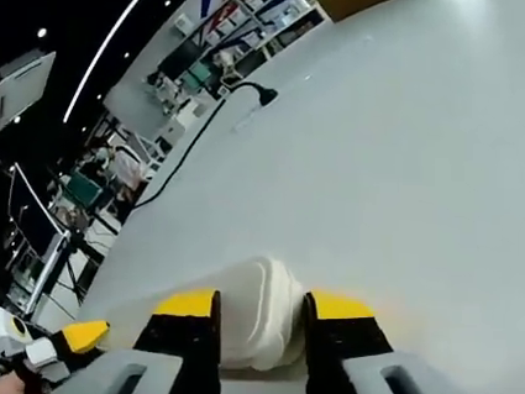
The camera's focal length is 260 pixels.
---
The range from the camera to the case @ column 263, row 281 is 11.0 centimeters.
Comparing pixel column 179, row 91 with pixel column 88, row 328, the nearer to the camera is pixel column 88, row 328.
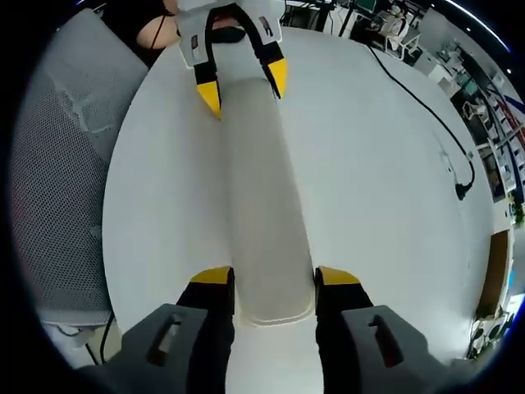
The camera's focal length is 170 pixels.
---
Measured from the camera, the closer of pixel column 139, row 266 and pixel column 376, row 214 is pixel column 139, row 266.
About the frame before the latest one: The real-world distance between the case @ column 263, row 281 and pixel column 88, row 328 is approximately 18.8 centimeters.
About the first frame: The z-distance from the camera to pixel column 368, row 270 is 12.0 centimeters.
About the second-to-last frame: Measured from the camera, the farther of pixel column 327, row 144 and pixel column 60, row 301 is pixel column 60, row 301.
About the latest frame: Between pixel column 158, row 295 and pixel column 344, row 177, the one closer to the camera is pixel column 158, row 295.
